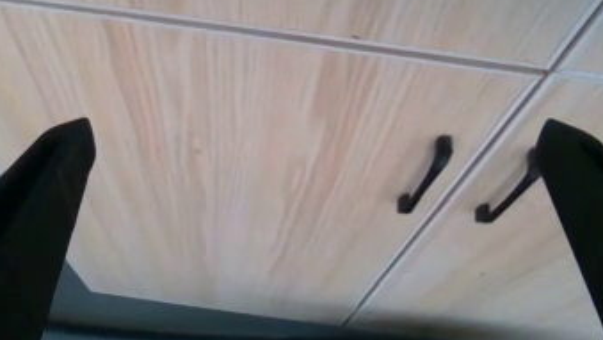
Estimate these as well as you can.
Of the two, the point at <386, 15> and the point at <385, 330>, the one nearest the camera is the point at <386, 15>.
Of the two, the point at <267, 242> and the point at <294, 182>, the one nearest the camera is the point at <294, 182>.
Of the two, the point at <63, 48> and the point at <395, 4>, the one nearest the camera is the point at <395, 4>.
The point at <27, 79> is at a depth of 0.436 meters.
